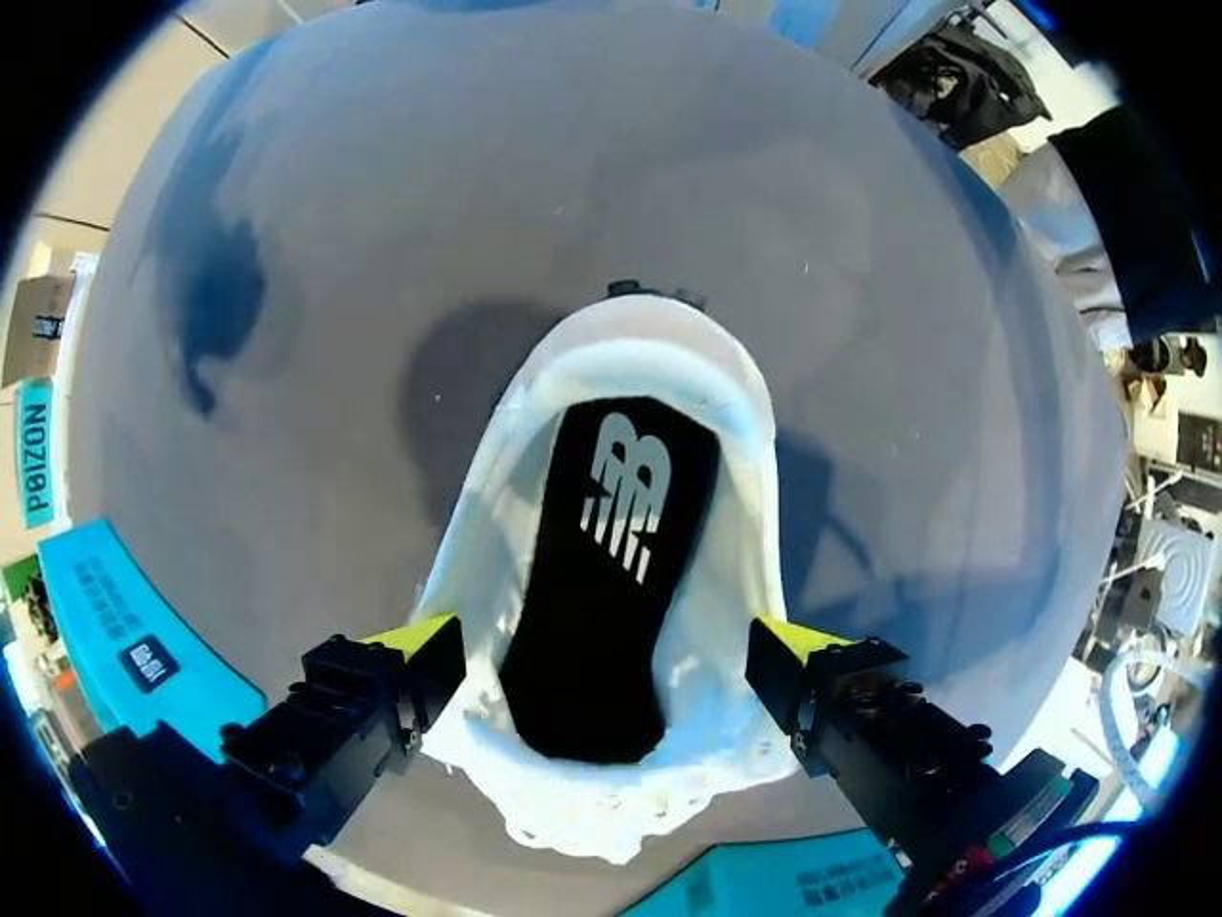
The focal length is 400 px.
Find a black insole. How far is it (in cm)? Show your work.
Location: (634, 463)
Edge pixels: (532, 563), (673, 592)
Apparent size = √((673 − 532)² + (592 − 563)²) = 144 px
Physical size ≈ 5.3 cm
Depth = focal length × physical size / apparent size = 400 × 5.3 / 144 = 14.7 cm
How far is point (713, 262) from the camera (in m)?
0.18
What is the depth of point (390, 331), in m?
0.18
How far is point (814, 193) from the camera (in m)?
0.17
